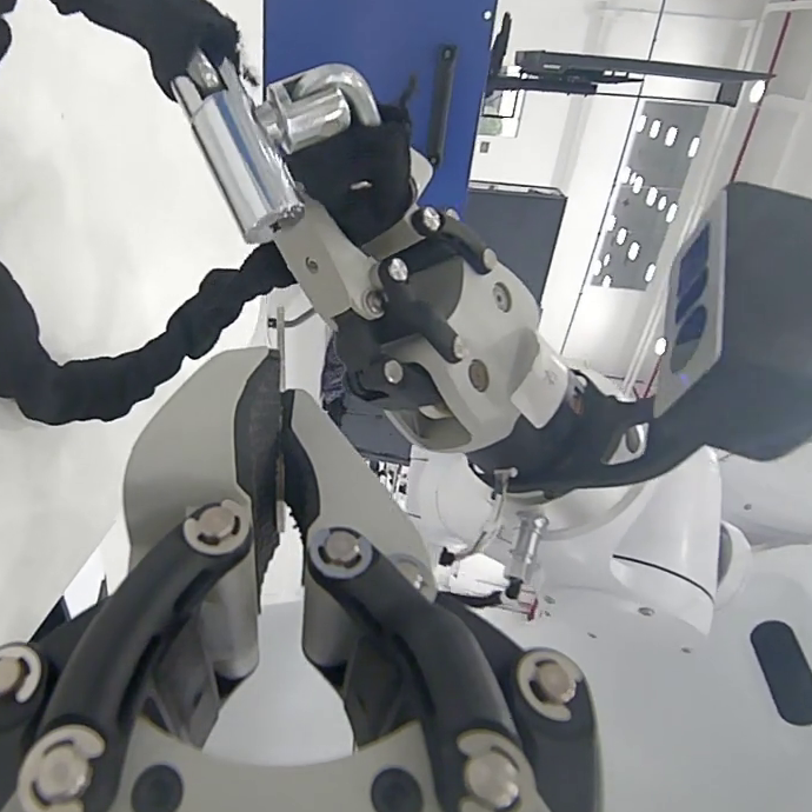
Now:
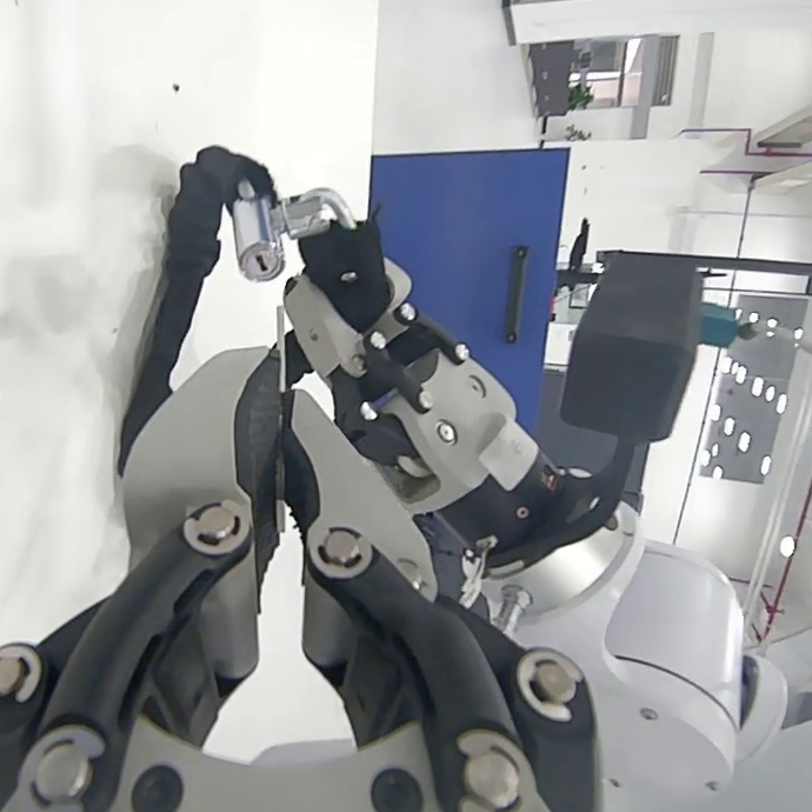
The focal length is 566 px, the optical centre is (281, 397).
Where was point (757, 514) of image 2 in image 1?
[637, 319]
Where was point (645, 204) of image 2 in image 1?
out of view
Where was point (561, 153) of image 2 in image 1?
out of view
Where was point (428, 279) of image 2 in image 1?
hidden
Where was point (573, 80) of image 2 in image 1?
out of view
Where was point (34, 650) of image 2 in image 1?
on the gripper
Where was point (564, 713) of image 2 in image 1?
on the gripper
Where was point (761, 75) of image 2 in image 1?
out of view
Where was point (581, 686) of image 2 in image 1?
on the gripper
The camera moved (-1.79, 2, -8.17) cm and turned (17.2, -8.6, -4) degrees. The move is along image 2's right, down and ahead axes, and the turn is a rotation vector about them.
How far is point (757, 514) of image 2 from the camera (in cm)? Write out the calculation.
In image 1: (637, 319)
Lens distortion: too large to triangulate
Depth ≈ 579.7 cm
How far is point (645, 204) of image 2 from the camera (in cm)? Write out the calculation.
In image 1: out of view, so can't triangulate
Depth ≈ 635.3 cm
